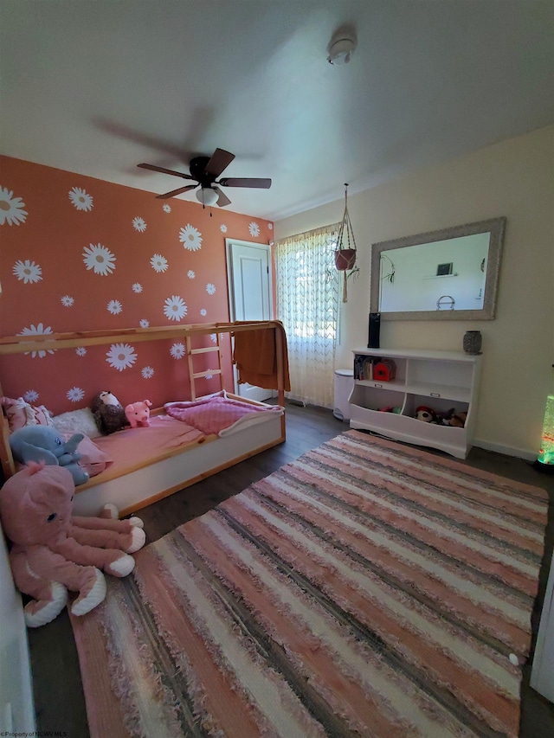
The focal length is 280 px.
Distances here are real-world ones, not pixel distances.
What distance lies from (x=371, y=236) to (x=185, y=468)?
2893 millimetres

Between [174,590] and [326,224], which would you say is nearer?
[174,590]

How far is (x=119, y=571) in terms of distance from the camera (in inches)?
52.2

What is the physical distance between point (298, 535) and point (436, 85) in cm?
262

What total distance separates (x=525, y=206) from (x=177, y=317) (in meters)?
3.21

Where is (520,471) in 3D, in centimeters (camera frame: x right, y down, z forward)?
(189, 79, 213)

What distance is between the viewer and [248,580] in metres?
1.33

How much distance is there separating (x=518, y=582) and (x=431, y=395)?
4.68ft

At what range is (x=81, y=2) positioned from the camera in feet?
3.46

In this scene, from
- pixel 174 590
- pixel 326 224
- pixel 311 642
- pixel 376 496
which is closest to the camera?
pixel 311 642

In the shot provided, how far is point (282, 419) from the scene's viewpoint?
2.75 m

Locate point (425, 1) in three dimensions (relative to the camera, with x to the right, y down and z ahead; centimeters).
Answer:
(59, -146, 109)

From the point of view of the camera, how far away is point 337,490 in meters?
1.96

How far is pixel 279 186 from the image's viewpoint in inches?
108

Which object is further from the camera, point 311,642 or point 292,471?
point 292,471

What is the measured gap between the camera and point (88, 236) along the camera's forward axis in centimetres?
242

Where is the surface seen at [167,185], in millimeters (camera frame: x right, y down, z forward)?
(-1045, -1751, 2627)

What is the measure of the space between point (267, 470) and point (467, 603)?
4.66ft

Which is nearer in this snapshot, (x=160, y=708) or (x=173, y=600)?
(x=160, y=708)

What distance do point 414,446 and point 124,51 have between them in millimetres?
3233

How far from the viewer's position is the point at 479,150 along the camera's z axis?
86.7 inches

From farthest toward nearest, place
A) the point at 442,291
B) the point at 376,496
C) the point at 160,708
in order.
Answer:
the point at 442,291 > the point at 376,496 > the point at 160,708

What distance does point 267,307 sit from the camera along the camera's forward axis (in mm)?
3875
